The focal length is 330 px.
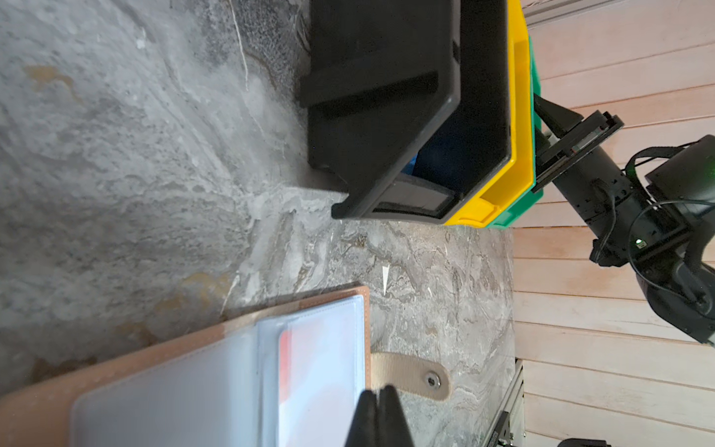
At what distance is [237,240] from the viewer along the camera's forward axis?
137 millimetres

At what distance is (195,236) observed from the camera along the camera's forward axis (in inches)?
4.82

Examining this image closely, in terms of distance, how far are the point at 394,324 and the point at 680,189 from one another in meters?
0.291

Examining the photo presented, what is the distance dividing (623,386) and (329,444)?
2.487 ft

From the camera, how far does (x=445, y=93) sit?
0.387 ft

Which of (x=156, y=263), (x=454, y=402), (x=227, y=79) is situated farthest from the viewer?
(x=454, y=402)

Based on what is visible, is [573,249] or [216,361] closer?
[216,361]

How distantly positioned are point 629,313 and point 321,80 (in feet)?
2.558

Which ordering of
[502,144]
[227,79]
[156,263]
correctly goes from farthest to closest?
[502,144]
[227,79]
[156,263]

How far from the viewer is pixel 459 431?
360 millimetres

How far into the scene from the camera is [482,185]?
22.3 cm

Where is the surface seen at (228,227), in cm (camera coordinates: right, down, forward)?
(-5.0, 0.1, 13.4)

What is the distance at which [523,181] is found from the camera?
313mm

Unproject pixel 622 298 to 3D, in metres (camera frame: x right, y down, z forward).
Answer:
(0.538, 0.141, 0.645)

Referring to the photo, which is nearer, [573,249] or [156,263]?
[156,263]

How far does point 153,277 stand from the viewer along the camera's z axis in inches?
4.38

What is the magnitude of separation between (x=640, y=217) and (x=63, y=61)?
42.2 cm

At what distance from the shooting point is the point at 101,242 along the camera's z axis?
3.94 inches

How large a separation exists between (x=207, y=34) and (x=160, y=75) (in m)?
0.026

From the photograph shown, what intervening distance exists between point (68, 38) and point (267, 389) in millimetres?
124

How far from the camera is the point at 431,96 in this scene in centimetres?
12.5

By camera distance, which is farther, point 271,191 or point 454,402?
point 454,402

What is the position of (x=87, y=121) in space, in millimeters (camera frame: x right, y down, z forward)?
(-75, -27, 98)
